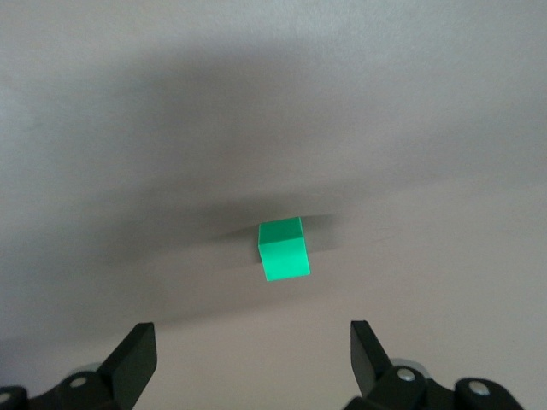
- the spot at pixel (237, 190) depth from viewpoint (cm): 27.3
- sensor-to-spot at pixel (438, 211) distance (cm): 28.4
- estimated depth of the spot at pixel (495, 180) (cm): 27.1
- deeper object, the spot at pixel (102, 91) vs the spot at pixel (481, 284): spot at pixel (481, 284)
